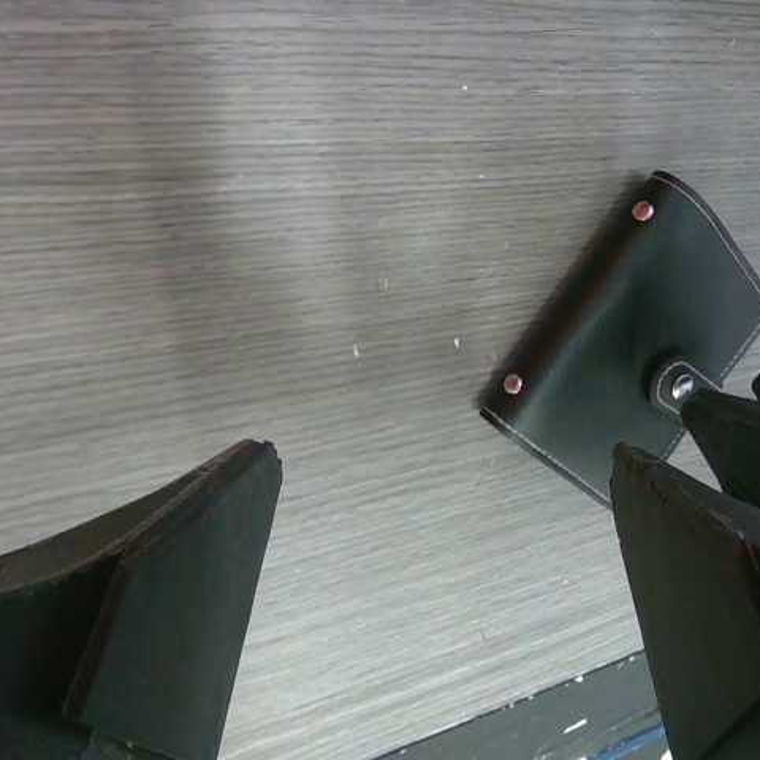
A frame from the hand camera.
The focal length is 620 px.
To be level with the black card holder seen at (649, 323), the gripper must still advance 3 in.
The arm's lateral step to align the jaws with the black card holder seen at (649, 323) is 3 in to the right.
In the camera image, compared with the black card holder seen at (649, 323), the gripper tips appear lower.
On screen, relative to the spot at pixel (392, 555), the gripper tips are higher.
